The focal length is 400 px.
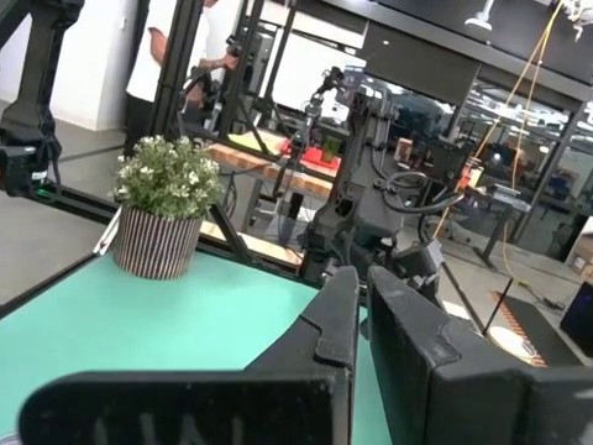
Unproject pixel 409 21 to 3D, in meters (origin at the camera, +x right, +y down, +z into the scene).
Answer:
(1.171, -2.078, 4.014)

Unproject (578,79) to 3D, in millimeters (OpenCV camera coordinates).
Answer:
(2991, -1515, 3939)

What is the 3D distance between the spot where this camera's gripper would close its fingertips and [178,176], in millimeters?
593

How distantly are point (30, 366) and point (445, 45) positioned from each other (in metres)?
4.493

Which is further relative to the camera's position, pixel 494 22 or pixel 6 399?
pixel 494 22

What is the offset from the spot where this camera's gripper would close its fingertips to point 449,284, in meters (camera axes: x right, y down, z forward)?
(1.330, 0.534, 3.319)

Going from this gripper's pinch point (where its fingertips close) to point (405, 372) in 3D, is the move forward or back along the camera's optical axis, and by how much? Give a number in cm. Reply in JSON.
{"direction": "back", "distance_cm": 3.9}

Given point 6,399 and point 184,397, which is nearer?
point 184,397

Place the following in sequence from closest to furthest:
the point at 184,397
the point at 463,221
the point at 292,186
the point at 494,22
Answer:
the point at 184,397
the point at 292,186
the point at 494,22
the point at 463,221

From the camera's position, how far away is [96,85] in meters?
3.949

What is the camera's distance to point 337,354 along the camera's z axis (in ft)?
0.204

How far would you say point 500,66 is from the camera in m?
4.014

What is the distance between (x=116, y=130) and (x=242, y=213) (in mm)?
2744

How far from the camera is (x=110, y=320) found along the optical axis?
1.824 ft

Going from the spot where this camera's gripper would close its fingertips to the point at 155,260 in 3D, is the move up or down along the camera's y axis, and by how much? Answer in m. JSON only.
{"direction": "down", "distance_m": 0.043}

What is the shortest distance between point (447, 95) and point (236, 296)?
4172 millimetres

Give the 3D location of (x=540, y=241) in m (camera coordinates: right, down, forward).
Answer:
(2.885, 0.228, 4.466)

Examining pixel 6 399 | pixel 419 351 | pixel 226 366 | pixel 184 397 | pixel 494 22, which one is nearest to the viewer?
pixel 184 397

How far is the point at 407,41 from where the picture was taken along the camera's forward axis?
410.2 cm

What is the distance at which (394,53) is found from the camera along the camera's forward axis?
4.146 metres

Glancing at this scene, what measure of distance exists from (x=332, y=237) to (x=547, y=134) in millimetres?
4421

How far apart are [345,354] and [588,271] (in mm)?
5386

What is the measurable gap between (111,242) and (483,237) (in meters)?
4.656

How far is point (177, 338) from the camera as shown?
0.566 m

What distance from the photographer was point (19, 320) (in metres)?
0.509

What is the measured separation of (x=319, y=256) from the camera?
2.673 ft

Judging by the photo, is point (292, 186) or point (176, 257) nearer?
point (176, 257)
